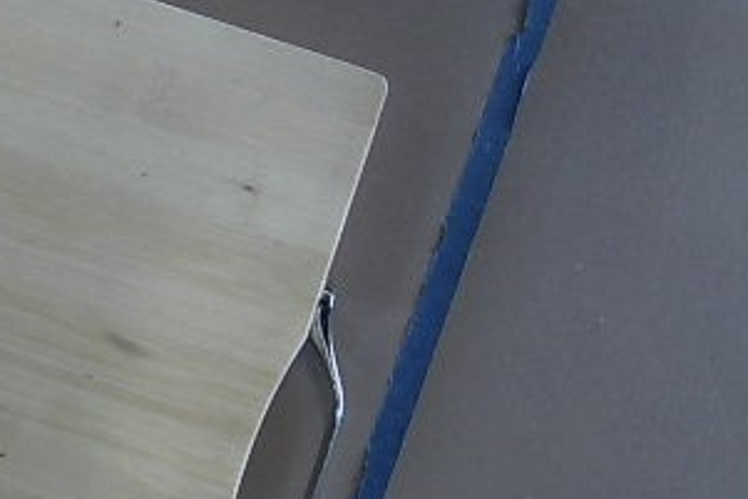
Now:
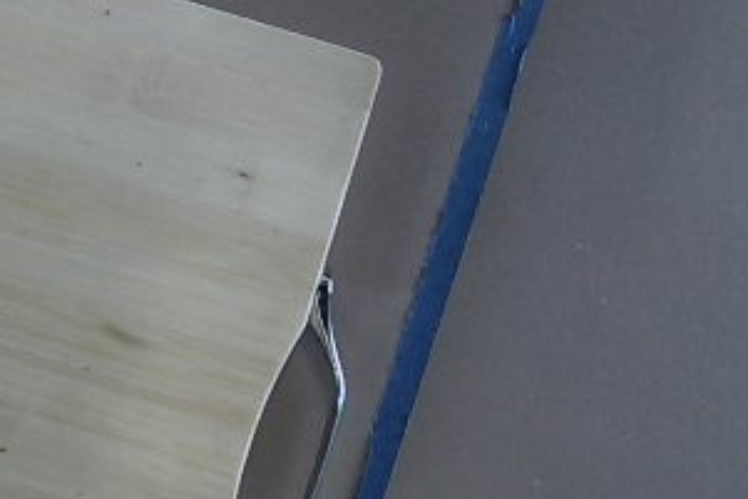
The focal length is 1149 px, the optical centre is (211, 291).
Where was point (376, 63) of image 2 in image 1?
[382, 81]
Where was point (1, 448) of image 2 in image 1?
[1, 453]
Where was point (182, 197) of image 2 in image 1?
[187, 208]
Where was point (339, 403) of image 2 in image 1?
[337, 416]
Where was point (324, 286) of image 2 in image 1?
[325, 300]
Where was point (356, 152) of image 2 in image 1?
[360, 168]
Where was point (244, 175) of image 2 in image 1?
[249, 188]
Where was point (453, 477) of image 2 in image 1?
[448, 493]
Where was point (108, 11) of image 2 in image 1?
[118, 22]
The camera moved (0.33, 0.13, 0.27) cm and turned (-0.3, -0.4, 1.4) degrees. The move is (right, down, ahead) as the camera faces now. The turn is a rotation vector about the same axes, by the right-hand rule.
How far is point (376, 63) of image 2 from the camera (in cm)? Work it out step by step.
Same point in image 1: (382, 81)
Lens distortion: small
Without the rotation = (382, 81) rotated by (0.3, 0.4, -1.4) degrees = (385, 70)
Disparity in x = 385 - 376 = 9 px, too small to triangulate
Estimated depth ≈ 33.0 cm
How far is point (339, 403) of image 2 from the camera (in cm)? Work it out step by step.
Same point in image 1: (337, 416)
Lens distortion: small
Without the rotation = (337, 416) rotated by (0.3, 0.4, -1.4) degrees = (348, 407)
Disparity in x = 348 - 339 = 9 px, too small to triangulate
Estimated depth ≈ 34.4 cm
